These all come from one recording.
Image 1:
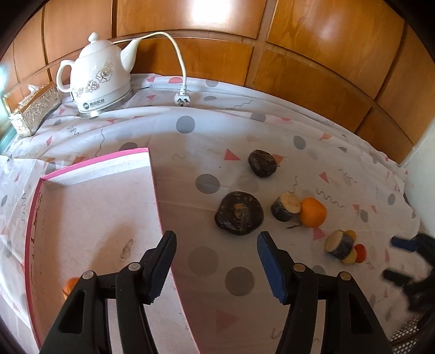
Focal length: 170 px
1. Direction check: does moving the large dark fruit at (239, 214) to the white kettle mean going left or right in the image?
left
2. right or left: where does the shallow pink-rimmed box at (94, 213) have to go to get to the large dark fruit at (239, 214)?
right
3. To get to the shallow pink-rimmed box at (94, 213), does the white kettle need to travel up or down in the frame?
down
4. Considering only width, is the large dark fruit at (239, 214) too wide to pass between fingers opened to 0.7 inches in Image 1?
yes
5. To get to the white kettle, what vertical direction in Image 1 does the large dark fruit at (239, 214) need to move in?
up
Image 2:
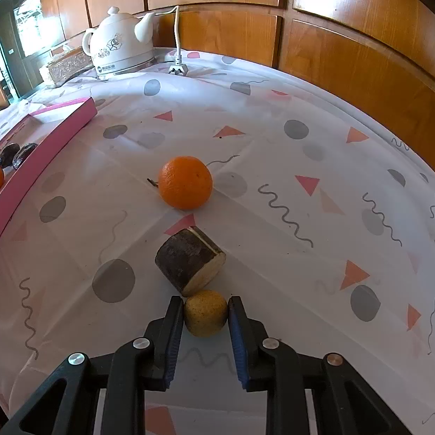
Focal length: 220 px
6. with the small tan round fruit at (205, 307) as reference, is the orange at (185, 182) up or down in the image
up
